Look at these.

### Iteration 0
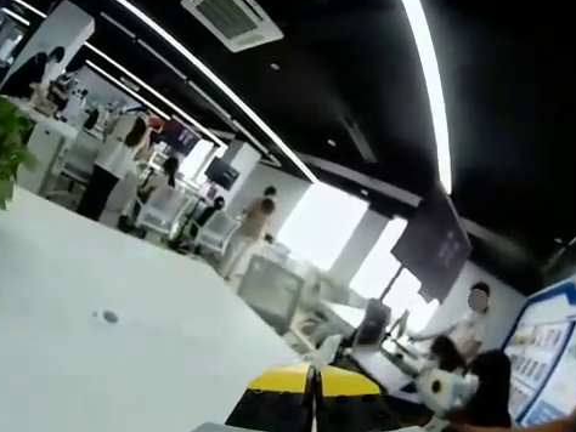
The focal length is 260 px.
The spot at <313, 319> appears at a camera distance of 2.32m.

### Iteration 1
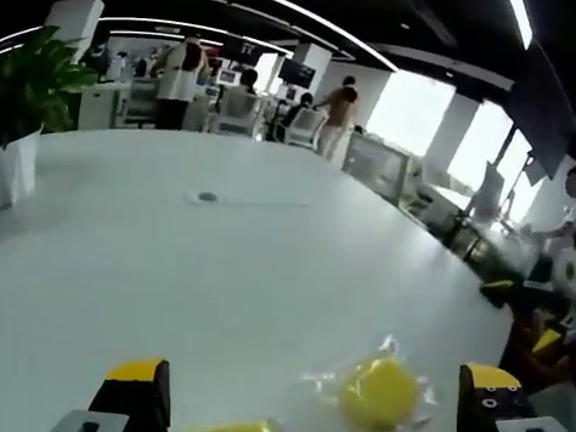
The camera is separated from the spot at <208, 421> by 0.16m.
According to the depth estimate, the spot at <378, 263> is 0.50m from the camera.
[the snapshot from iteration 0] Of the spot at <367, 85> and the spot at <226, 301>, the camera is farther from the spot at <367, 85>.
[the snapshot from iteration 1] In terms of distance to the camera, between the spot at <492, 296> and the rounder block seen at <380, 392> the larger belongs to the spot at <492, 296>.

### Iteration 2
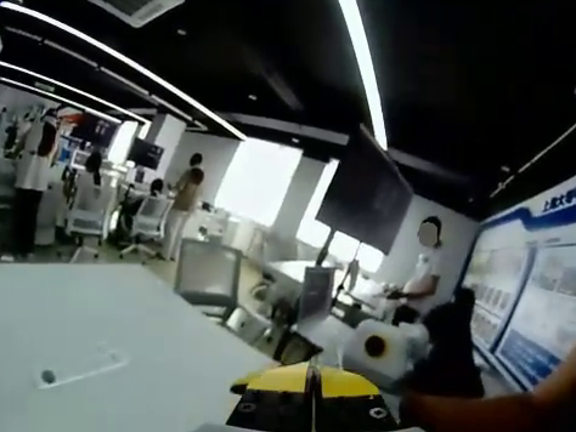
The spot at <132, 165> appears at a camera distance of 3.05m.
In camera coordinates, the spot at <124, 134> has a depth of 5.27m.
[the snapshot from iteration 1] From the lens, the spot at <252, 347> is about 0.25m away.
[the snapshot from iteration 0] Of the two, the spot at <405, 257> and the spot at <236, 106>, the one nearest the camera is the spot at <405, 257>.
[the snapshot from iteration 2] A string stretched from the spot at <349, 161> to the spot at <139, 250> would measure 3.22m.
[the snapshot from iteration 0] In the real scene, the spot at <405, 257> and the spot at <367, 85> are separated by 2.22m, point to point.
